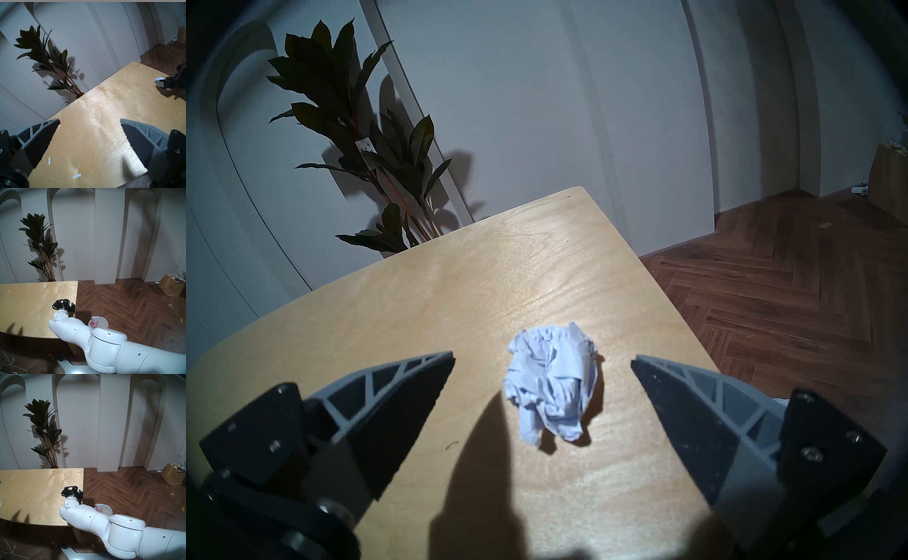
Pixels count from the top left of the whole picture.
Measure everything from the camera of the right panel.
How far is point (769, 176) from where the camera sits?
148.4 cm

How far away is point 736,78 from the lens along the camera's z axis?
120.4 cm

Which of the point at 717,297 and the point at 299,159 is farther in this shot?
the point at 299,159

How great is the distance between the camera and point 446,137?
133.0cm

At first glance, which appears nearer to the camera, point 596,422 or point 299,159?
point 596,422

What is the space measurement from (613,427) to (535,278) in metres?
0.134

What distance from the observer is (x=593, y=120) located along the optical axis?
1.309 meters

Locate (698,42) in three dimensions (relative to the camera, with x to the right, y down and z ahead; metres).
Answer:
(0.782, -1.198, 1.123)

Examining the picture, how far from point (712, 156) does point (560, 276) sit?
169.9 centimetres

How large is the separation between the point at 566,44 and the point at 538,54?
0.458 ft

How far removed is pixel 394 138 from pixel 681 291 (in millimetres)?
1406

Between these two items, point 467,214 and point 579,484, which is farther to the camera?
point 467,214

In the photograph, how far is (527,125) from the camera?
4.327 ft

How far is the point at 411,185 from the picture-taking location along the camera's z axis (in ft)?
3.823

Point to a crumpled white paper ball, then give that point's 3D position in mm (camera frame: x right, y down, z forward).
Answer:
[550, 381], at (3, 41, 109)

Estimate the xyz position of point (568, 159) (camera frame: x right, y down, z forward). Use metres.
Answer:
(0.132, -0.633, 1.413)

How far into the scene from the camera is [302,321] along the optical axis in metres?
0.343

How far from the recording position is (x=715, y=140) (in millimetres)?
1385
